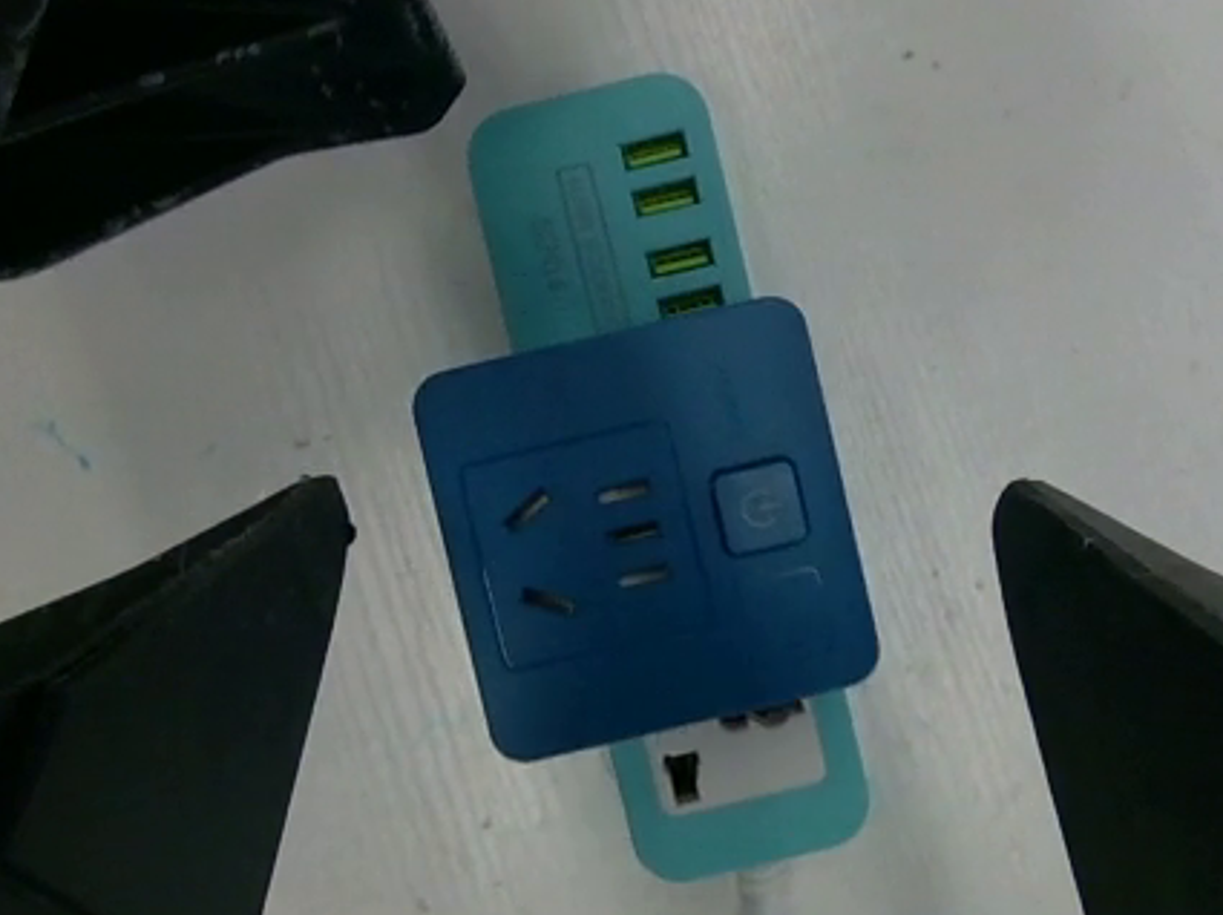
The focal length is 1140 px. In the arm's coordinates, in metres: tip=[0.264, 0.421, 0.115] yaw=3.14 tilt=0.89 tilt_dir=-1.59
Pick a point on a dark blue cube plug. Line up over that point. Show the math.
Dark blue cube plug: at (634, 522)
Spot straight below the gripper: (667, 498)
Error right in the picture ≈ -0.004 m
Error up in the picture ≈ -0.003 m
Picture right, in the arm's axes = (cos(yaw), sin(yaw)) = (cos(3.14), sin(3.14)) = (-1.000, 0.002)
Picture up, in the arm's axes = (-sin(yaw), cos(yaw)) = (-0.002, -1.000)
Move = error right × picture right + error up × picture up = -0.004 × (-1.000, 0.002) + (-0.003) × (-0.002, -1.000) = (0.004, 0.003) m
Target = tip + move = (0.264, 0.421) + (0.004, 0.003) = (0.268, 0.424) m
Length of the move = √(0.004² + 0.003²) = 0.005 m
Lined up to begin with (within 0.02 m)? 0.005 < 0.02, so yes
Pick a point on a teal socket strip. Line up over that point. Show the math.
Teal socket strip: at (588, 182)
Spot straight below the gripper: (667, 498)
Error right in the picture ≈ -0.014 m
Error up in the picture ≈ 0.056 m
Picture right, in the arm's axes = (cos(yaw), sin(yaw)) = (cos(3.14), sin(3.14)) = (-1.000, 0.002)
Picture up, in the arm's axes = (-sin(yaw), cos(yaw)) = (-0.002, -1.000)
Move = error right × picture right + error up × picture up = -0.014 × (-1.000, 0.002) + 0.056 × (-0.002, -1.000) = (0.014, -0.056) m
Target = tip + move = (0.264, 0.421) + (0.014, -0.056) = (0.278, 0.365) m
Length of the move = √(0.014² + (-0.056)²) = 0.058 m
Lined up to begin with (within 0.02 m)? 0.058 ≥ 0.02, so no
